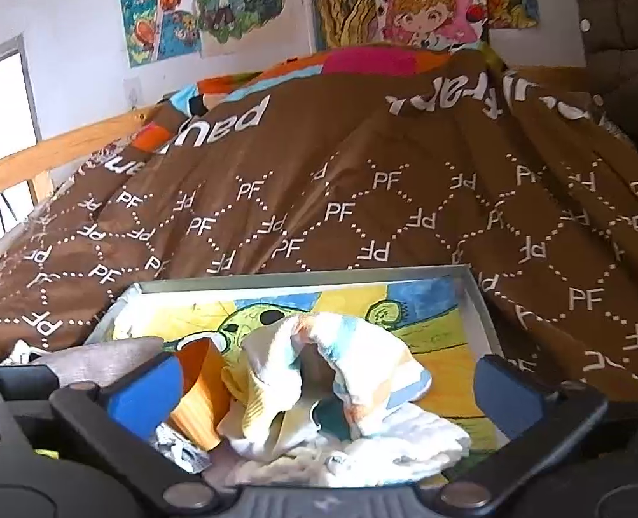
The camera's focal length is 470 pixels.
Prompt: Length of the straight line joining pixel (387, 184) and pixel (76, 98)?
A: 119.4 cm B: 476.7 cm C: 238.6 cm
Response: A

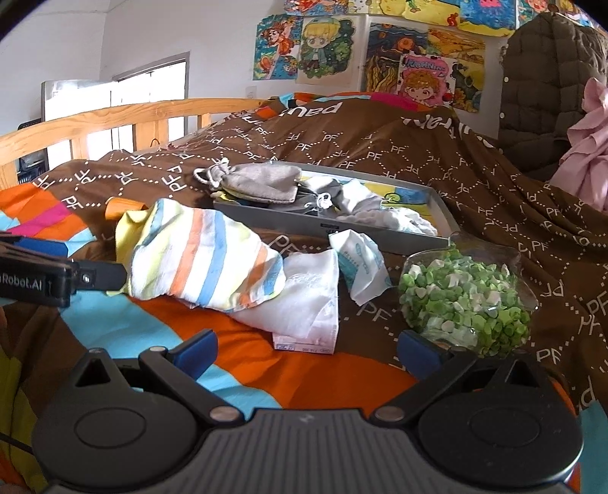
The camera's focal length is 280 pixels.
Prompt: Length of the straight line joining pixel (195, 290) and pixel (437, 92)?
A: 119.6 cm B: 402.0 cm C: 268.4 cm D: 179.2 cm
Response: A

